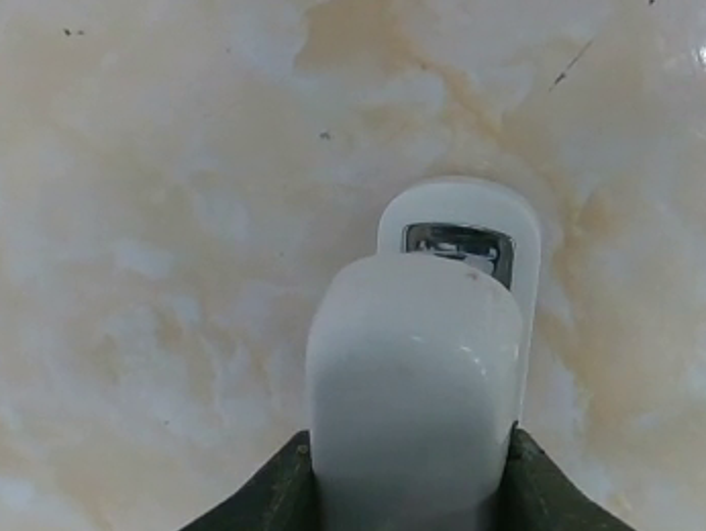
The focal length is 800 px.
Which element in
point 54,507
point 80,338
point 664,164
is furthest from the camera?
point 54,507

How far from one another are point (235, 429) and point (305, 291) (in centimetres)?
4.0

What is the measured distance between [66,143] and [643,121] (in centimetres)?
11.2

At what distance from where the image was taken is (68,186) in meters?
0.171

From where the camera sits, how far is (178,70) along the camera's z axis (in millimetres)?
156

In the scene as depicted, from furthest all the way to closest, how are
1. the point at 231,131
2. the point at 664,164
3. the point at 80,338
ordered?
the point at 80,338
the point at 231,131
the point at 664,164

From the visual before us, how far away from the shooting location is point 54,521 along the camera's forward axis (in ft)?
0.678

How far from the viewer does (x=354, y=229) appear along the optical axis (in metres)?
0.156

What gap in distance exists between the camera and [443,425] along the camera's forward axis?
0.342ft

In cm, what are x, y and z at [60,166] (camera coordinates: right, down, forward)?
(-6.0, -2.0, 17.0)

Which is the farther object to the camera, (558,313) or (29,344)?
(29,344)

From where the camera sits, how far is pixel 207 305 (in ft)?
0.563

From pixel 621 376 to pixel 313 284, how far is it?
0.064 meters

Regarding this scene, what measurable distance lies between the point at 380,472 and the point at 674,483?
77 millimetres

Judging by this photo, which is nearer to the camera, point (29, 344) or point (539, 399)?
point (539, 399)

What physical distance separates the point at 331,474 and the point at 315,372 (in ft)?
0.060

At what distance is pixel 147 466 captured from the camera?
19.1cm

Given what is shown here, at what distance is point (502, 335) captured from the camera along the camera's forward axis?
0.342 feet

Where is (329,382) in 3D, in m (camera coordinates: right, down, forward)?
(-0.003, 0.016, 0.105)

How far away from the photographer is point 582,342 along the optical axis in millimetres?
151

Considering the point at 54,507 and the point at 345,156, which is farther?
the point at 54,507

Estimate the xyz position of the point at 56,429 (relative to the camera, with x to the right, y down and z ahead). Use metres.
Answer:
(-0.072, 0.040, 0.195)

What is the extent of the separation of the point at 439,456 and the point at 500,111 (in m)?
0.064
